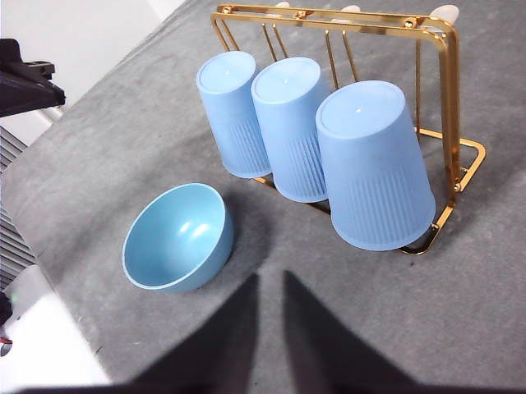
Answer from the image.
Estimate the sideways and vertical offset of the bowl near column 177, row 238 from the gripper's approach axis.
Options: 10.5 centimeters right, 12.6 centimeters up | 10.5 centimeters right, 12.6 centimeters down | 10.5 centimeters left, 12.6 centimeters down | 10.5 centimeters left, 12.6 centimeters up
10.5 centimeters left, 12.6 centimeters down
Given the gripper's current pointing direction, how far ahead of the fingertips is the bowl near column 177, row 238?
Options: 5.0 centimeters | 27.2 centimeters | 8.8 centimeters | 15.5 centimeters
27.2 centimeters
